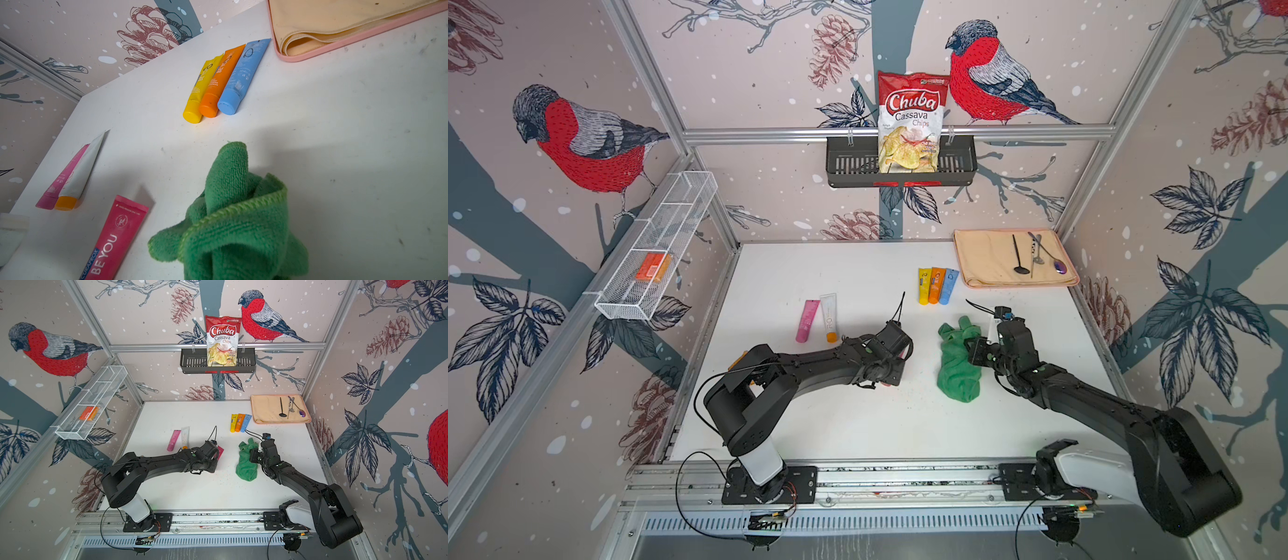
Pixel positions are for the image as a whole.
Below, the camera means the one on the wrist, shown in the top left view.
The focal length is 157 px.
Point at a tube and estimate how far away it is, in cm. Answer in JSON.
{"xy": [113, 238], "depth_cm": 17.9}
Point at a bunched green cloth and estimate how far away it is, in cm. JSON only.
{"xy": [237, 217], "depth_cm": 6.0}
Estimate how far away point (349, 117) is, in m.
0.14
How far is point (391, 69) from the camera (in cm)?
14.1
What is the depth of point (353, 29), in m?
0.17
